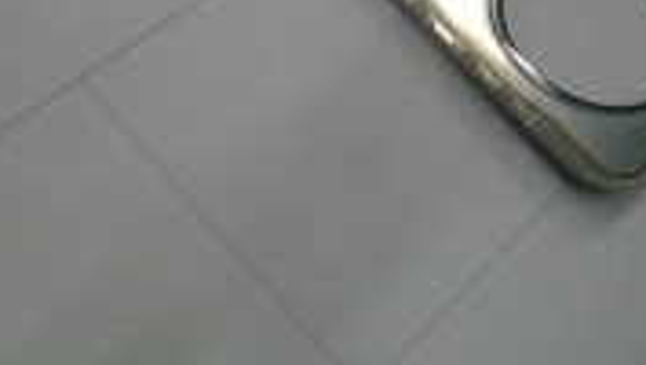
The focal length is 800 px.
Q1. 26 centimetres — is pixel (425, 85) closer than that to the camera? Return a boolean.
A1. true

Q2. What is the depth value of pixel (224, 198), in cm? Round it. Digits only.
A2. 17

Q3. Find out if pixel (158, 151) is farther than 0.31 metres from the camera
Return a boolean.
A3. false

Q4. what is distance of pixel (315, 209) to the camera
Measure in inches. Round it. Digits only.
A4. 7

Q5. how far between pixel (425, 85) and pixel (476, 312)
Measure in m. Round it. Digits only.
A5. 0.06

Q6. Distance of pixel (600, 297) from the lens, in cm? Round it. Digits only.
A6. 18

